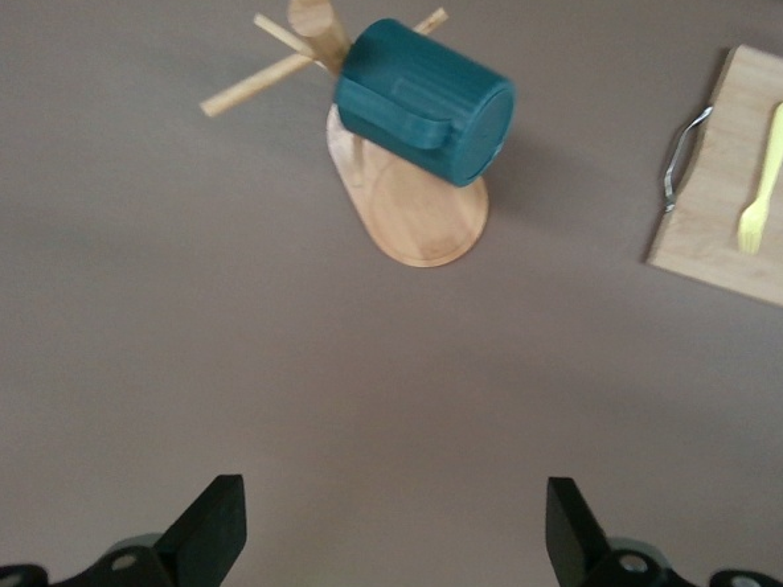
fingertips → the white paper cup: No white paper cup in this image
TCP lateral offset to the cup at pixel (423,102): 0.3 in to the right
